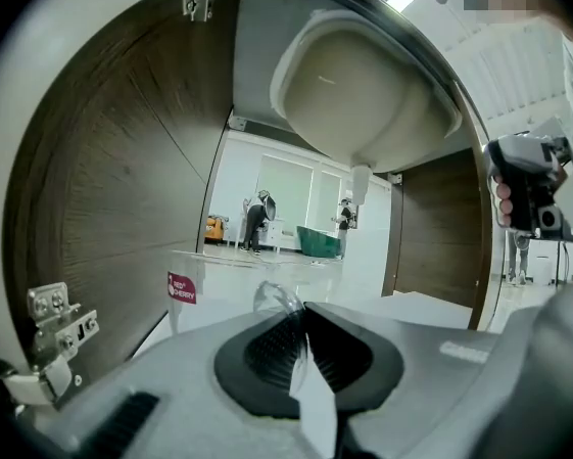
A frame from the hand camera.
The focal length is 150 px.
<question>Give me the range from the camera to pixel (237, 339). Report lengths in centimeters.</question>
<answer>7.3 centimeters</answer>
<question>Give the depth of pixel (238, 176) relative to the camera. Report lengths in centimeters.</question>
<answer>394.5 centimeters</answer>
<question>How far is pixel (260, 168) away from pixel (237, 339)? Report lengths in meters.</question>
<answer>4.497 meters</answer>
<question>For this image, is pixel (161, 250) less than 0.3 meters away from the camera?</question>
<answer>yes</answer>
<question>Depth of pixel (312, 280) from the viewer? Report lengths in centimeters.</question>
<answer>157.5 centimeters</answer>
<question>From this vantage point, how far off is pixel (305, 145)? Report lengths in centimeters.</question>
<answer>52.9 centimeters</answer>
